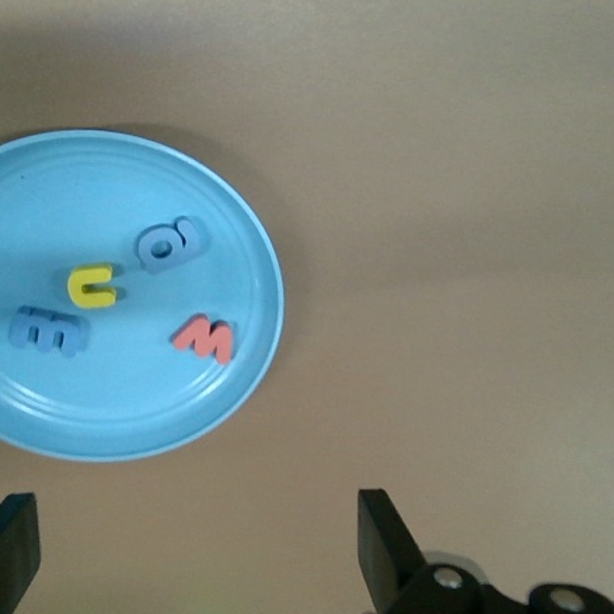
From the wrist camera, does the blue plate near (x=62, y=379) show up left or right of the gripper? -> left
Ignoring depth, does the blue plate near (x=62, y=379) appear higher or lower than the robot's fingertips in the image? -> higher
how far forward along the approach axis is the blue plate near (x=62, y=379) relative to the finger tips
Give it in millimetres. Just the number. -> 160
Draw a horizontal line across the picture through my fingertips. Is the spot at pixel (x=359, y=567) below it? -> yes
